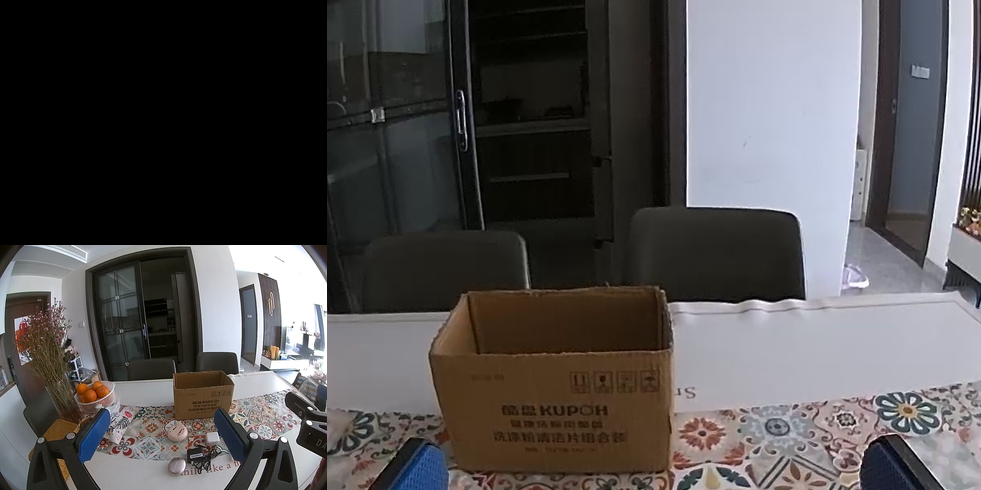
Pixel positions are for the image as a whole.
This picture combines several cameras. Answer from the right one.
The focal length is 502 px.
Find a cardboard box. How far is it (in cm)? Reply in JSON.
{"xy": [556, 389], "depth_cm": 45.2}
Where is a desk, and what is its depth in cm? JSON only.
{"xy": [808, 340], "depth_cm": 75.8}
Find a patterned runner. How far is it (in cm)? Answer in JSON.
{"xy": [954, 453], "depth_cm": 50.0}
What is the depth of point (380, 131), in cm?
157.4
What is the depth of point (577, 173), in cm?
349.3
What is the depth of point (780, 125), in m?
1.551
